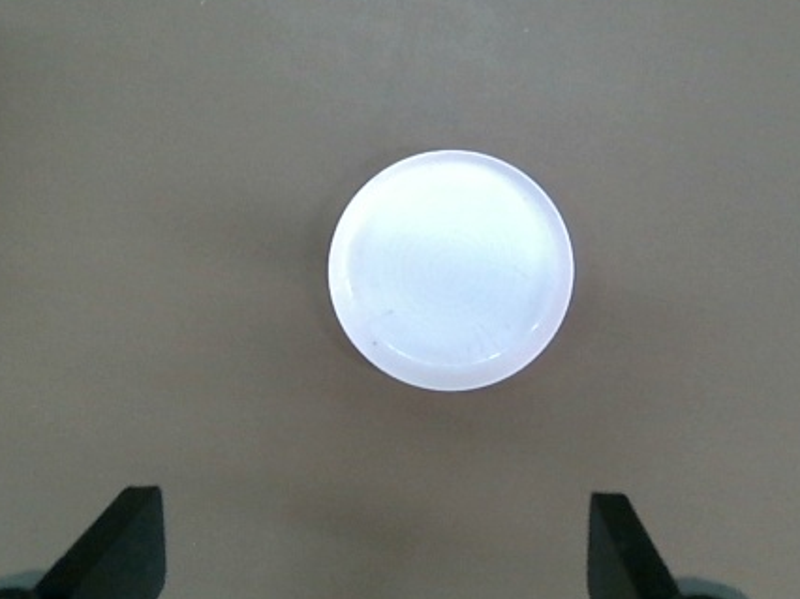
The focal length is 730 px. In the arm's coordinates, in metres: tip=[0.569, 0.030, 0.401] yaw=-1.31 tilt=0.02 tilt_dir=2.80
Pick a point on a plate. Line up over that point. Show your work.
Plate: pixel (449, 269)
Spot straight below the gripper: (417, 255)
Offset right in the image ≈ 0.025 m
Offset up in the image ≈ -0.011 m
Image right, in the arm's axes = (cos(yaw), sin(yaw)) = (cos(-1.31), sin(-1.31)) = (0.258, -0.966)
Image up, in the arm's axes = (-sin(yaw), cos(yaw)) = (0.966, 0.258)
Move = offset right × image right + offset up × image up = 0.025 × (0.258, -0.966) + (-0.011) × (0.966, 0.258) = (-0.004, -0.027) m
Target = tip + move = (0.569, 0.030) + (-0.004, -0.027) = (0.565, 0.003) m
Distance to move = √((-0.004)² + (-0.027)²) = 0.027 m
Lined up to begin with (within 0.02 m)? 0.027 ≥ 0.02, so no
